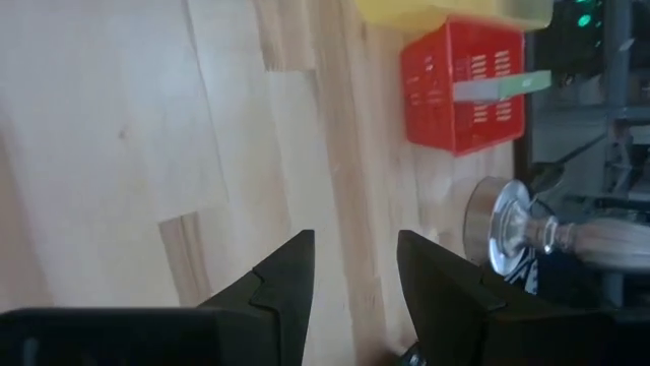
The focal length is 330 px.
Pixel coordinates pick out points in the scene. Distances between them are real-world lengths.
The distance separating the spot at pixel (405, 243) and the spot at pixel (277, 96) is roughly 16.6 cm.
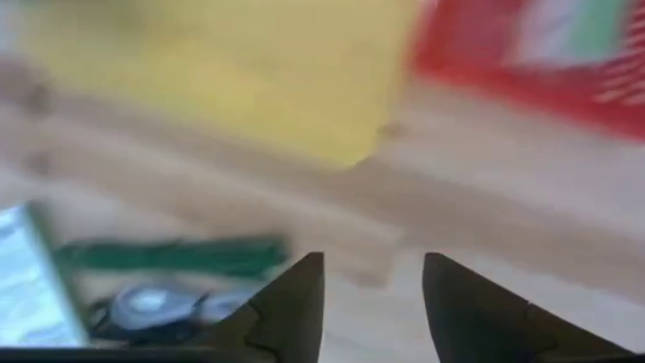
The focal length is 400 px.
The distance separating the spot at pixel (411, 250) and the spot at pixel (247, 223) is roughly 11.1 cm.
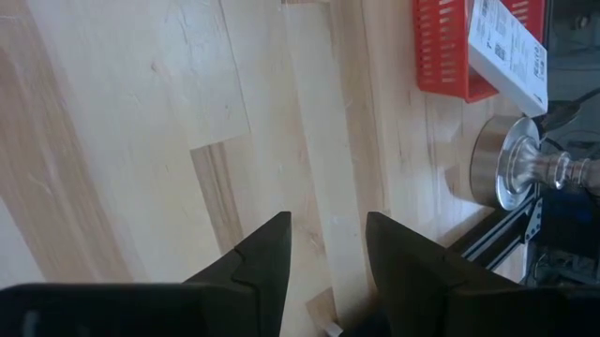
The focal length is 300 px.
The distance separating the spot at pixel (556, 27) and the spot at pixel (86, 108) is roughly 314.9 cm.
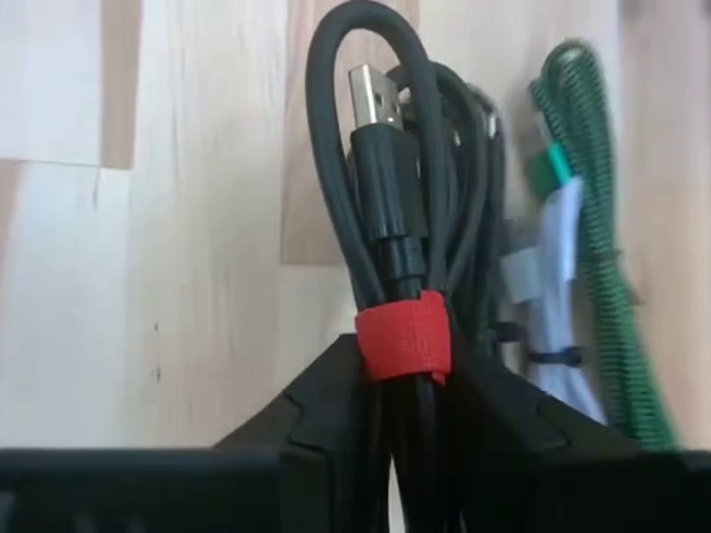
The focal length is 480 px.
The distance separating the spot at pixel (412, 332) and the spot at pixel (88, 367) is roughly 9.8 cm.
